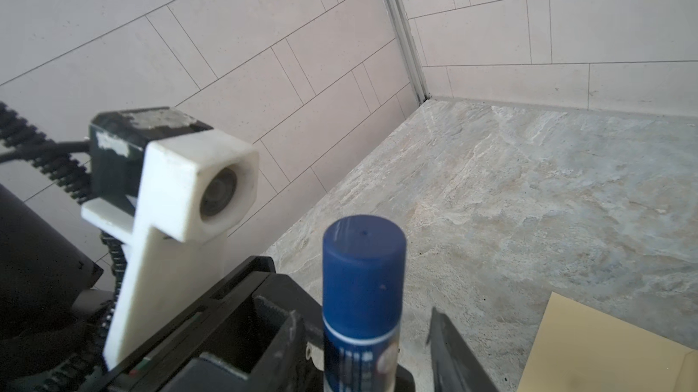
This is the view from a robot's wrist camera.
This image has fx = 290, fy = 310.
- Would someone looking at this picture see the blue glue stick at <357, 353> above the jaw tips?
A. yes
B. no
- B
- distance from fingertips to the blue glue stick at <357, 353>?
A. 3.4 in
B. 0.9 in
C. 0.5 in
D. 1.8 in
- C
